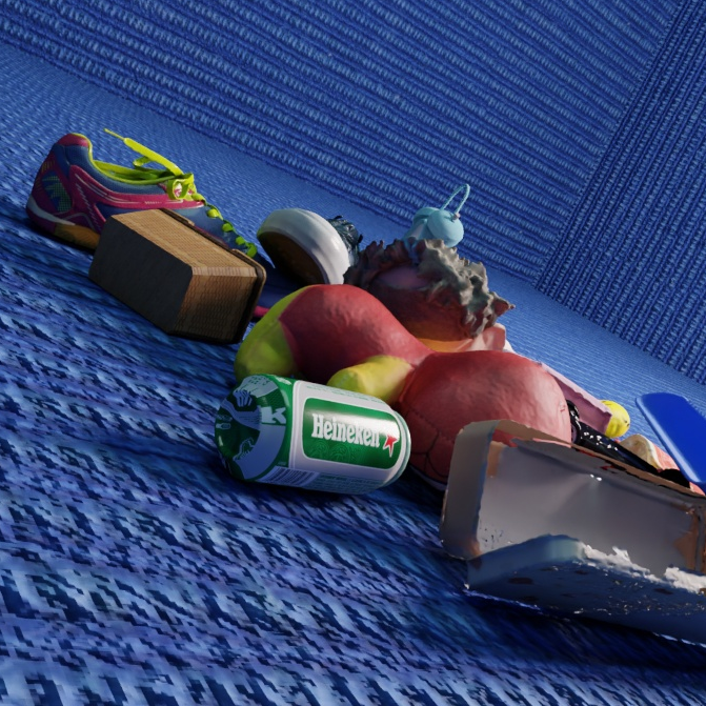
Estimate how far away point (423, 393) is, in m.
0.565
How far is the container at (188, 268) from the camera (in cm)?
67.6
